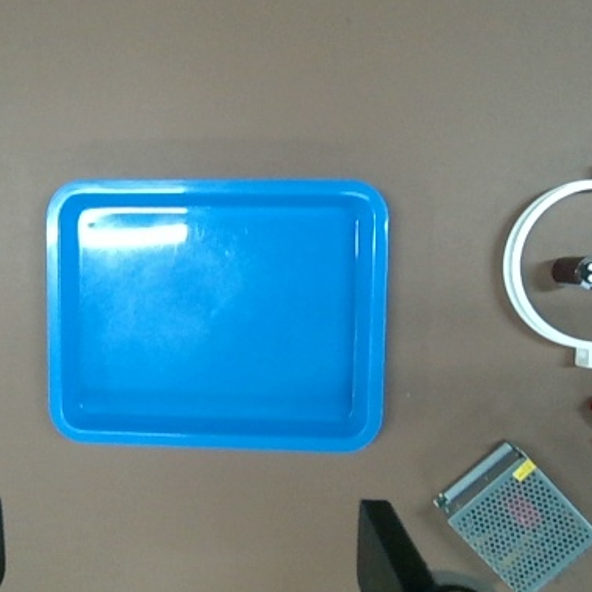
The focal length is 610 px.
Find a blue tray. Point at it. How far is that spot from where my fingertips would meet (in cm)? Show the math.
Where the fingertips would meet: at (180, 532), depth ≈ 16.4 cm
Blue tray: at (218, 306), depth ≈ 61.9 cm
Ahead = object depth - fingertip depth = 61.9 - 16.4 = 45.5 cm
Right of the fingertips ≈ 1.1 cm
Down from the fingertips ≈ -6.0 cm
Straight-line distance = sqrt(ahead^2 + right^2 + down^2) = sqrt(45.5^2 + 1.1^2 + (-6.0)^2) = 45.9 cm
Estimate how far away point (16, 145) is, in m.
0.621
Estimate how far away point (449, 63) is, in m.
0.584
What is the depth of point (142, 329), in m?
0.626
